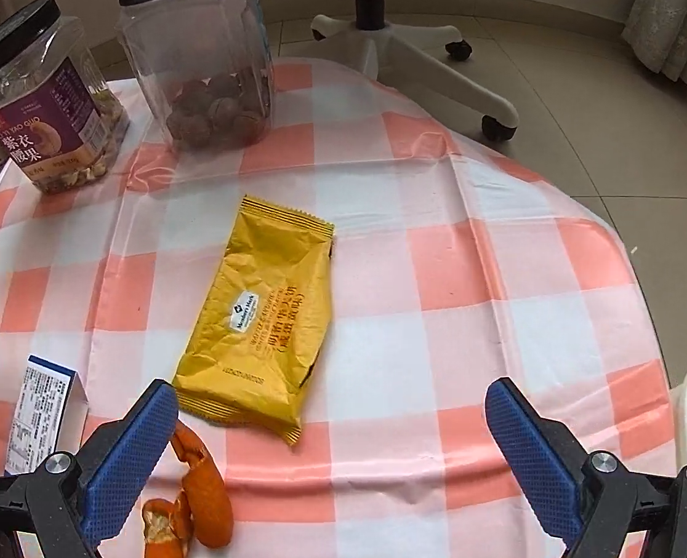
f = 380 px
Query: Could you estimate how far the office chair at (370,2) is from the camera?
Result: 0.519 metres
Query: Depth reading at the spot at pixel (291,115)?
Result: 0.299 metres
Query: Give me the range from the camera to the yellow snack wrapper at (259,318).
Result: 0.208 metres
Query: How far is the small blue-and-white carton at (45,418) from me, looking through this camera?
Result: 0.164 metres
